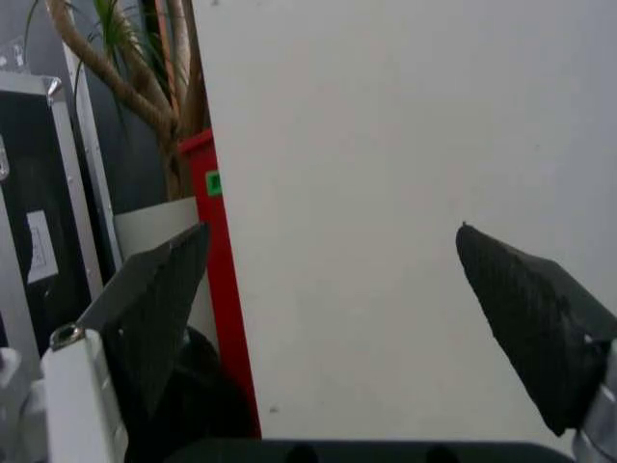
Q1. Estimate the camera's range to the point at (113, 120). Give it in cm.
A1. ~108.0 centimeters

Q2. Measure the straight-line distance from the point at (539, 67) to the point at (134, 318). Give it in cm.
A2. ~44.9 centimeters

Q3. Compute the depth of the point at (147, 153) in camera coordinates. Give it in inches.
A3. ~41.6 inches

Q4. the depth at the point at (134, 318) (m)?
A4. ~0.077 meters

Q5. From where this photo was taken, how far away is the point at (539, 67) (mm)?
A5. ~359 millimeters

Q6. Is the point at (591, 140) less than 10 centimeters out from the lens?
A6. no

